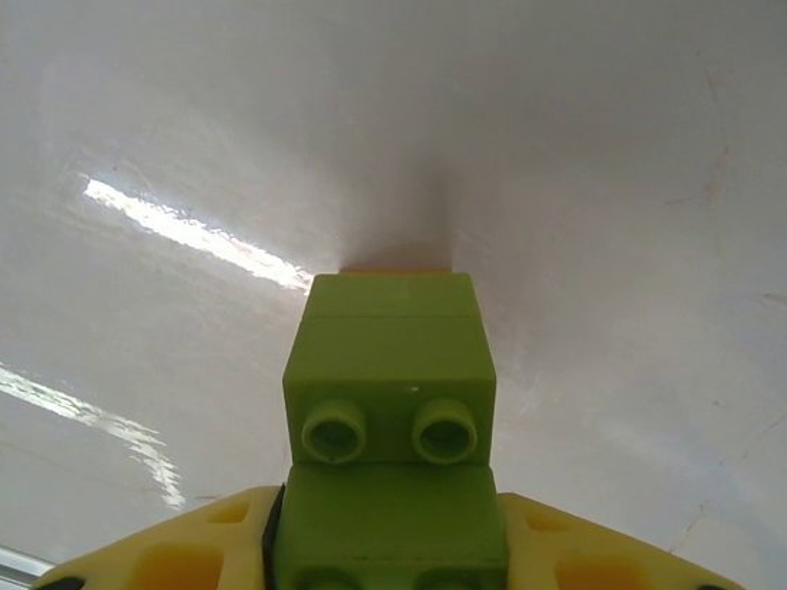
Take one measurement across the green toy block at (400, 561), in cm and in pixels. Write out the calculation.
Real size: about 3.1 cm
Edges: (274, 561), (506, 561)
Apparent size = 506 - 274 = 232 px
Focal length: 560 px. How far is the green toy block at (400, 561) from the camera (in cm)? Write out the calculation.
Distance from the camera = focal length * real size / apparent size = 560 * 3.1 / 232 = 7.5 cm
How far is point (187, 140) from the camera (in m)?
0.141
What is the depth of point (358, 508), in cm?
8.1
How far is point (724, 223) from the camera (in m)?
0.146
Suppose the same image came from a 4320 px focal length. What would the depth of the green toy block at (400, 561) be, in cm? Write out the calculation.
Distance from the camera = focal length * real size / apparent size = 4320 * 3.1 / 232 = 57.7 cm
